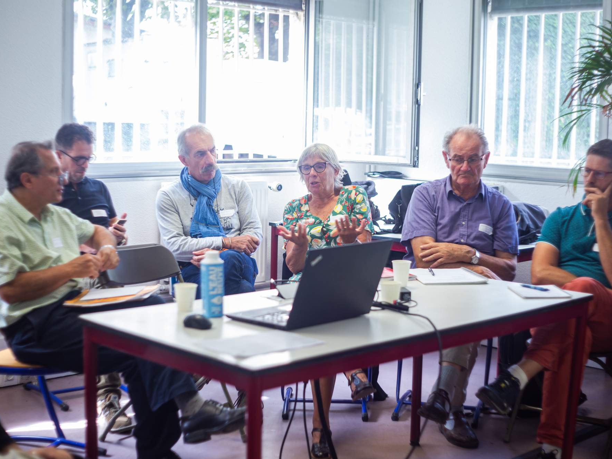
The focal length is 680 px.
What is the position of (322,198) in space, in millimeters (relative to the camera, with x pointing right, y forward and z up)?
(83, 3388, 155)

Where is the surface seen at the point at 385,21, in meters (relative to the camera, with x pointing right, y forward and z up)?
(0.56, 4.75, 1.46)

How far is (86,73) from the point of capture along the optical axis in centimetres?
398

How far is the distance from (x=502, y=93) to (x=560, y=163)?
657mm

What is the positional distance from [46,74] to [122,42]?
2.13 ft

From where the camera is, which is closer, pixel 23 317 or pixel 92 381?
pixel 92 381

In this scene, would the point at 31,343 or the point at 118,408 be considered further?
the point at 118,408

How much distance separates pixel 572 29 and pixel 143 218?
2966 mm

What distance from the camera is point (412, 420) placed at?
2.91 meters

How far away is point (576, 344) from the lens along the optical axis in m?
2.45

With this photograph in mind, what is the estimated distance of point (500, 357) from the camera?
328 centimetres

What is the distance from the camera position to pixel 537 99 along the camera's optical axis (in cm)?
454

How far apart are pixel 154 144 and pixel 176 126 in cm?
20

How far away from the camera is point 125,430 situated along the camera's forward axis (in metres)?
3.02

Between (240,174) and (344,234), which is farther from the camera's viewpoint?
(240,174)

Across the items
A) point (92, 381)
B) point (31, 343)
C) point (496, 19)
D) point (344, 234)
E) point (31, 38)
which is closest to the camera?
point (92, 381)

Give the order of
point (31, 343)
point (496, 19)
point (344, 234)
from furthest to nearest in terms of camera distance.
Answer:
1. point (496, 19)
2. point (344, 234)
3. point (31, 343)

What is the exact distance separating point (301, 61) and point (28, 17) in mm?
2155

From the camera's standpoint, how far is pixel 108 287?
2.99m

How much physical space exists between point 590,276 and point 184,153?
2165mm

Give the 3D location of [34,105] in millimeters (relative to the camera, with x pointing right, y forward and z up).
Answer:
(-1444, 3605, 659)

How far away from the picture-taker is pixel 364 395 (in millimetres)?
2852

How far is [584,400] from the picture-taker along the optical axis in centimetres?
341
